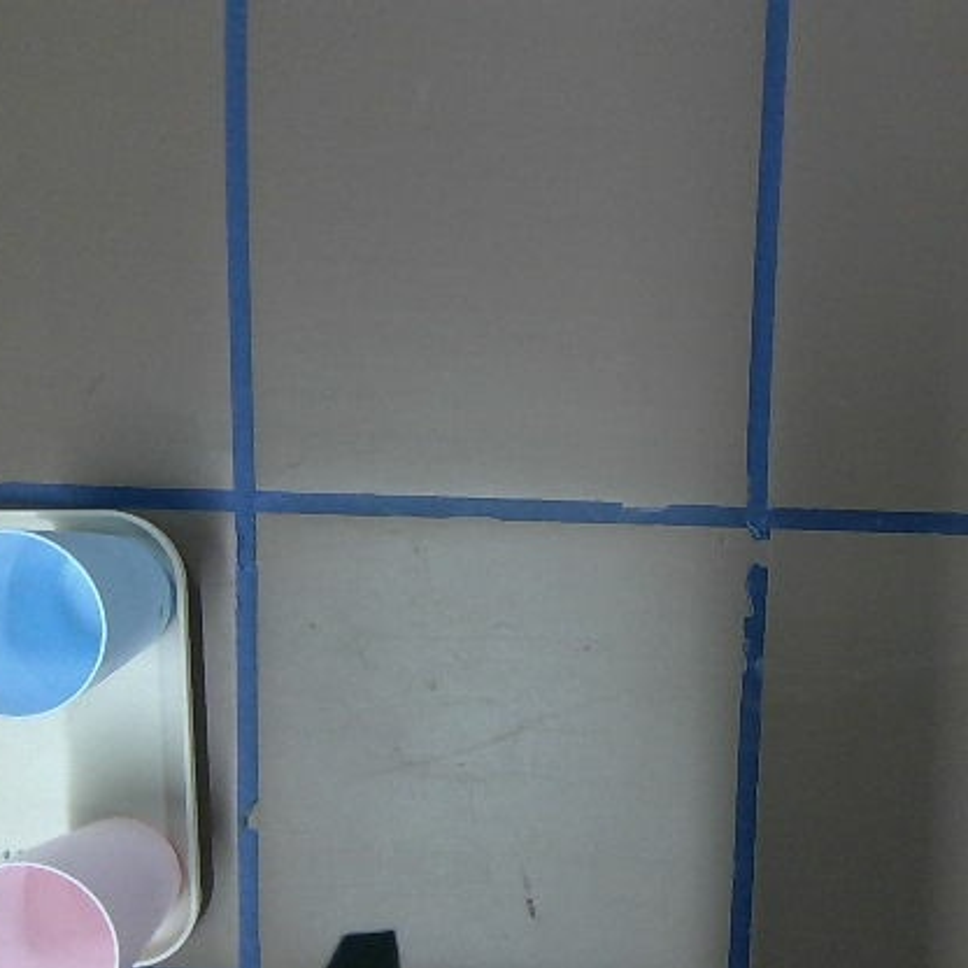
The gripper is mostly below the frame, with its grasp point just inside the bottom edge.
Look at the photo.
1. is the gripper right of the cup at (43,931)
yes
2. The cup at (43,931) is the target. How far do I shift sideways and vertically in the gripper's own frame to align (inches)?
The gripper should go 11.0 inches to the left and 5.5 inches down.
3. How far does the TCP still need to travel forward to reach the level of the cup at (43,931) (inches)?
Around 11.8 inches to go.
